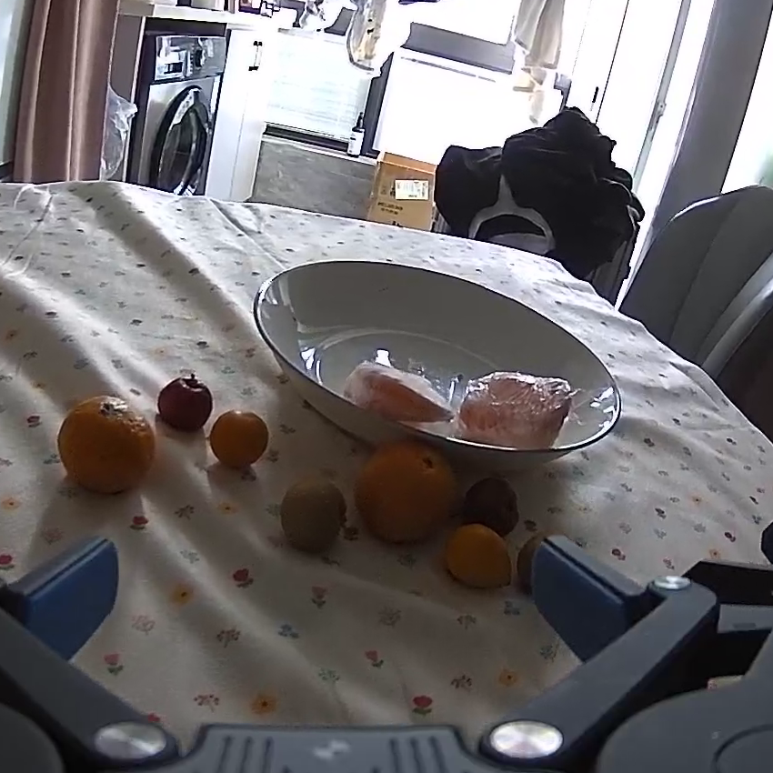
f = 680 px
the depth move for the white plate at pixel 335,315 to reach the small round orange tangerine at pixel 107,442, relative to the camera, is closer
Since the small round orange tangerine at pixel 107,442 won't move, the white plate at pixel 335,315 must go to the left in the image to meet it.
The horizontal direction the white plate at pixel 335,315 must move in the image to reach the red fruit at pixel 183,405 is left.
